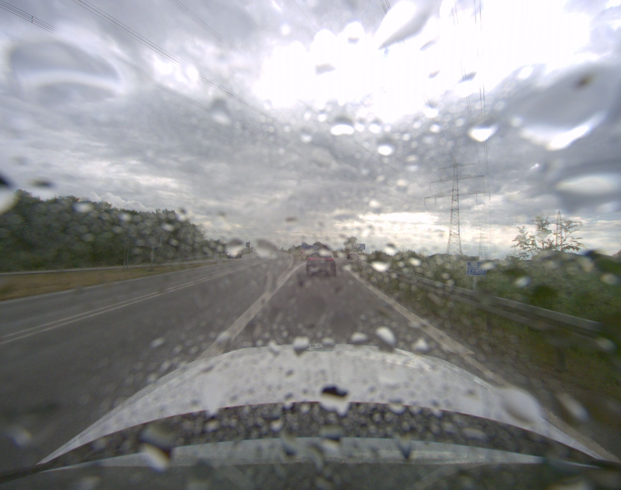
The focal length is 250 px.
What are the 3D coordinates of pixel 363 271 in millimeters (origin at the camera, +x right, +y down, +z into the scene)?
(3837, 1926, 18275)

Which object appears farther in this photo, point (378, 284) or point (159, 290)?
point (378, 284)

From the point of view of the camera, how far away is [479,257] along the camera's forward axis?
6545mm

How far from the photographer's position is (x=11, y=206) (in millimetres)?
77332

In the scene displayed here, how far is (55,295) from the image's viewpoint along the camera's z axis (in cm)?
877

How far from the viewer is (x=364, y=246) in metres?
36.0

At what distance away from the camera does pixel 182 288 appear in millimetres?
9652

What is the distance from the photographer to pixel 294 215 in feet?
168

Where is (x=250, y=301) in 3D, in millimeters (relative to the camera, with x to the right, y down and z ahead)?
(-1769, 1639, 7454)

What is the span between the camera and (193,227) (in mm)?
62368

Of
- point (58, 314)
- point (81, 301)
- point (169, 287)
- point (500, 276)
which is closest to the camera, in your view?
point (58, 314)

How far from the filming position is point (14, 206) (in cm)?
7818

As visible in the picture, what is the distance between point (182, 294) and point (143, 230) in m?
44.2

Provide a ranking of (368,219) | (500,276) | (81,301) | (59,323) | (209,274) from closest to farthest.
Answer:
(59,323)
(500,276)
(81,301)
(209,274)
(368,219)

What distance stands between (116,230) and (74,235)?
5793 cm

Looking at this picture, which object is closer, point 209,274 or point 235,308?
point 235,308

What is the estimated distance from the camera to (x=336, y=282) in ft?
39.1

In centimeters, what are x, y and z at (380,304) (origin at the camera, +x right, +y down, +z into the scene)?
(195, 163, 703)

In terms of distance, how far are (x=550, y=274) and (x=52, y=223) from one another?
112652 mm

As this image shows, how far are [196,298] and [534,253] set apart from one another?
9.81 metres

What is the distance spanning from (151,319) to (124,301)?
293 cm

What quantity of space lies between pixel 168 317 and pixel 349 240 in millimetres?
32091

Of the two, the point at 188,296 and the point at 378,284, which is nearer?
the point at 188,296
